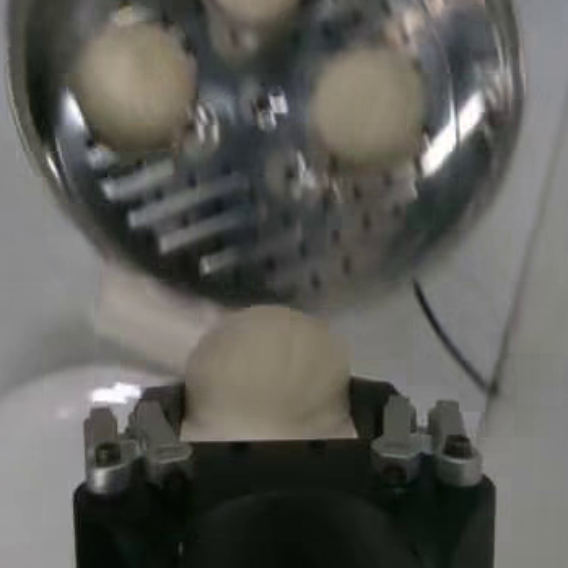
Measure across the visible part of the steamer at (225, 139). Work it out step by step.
Actual size ≈ 27.3 cm
Edges: (21, 139), (516, 139)
Apparent size = 516 - 21 = 495 px
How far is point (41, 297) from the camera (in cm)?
48.6
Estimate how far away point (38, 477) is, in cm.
46.2
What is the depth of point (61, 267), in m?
0.49
